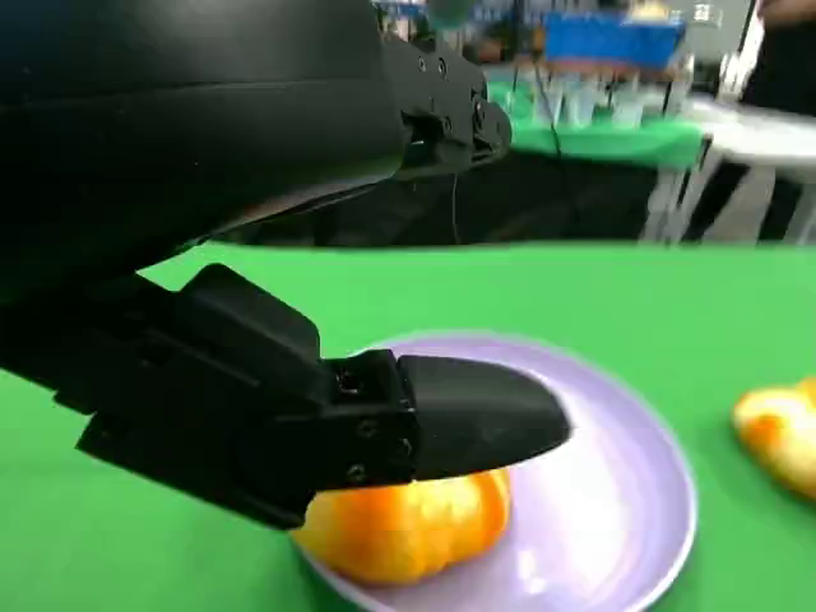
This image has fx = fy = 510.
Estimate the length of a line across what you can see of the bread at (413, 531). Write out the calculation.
Real span ≈ 8.4 cm
Endpoints: (301, 546), (507, 520)
Apparent span = √((507 - 301)² + (546 - 520)²) = 208 px
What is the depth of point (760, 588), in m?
0.21
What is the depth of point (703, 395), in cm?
32.6
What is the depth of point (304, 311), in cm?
41.4
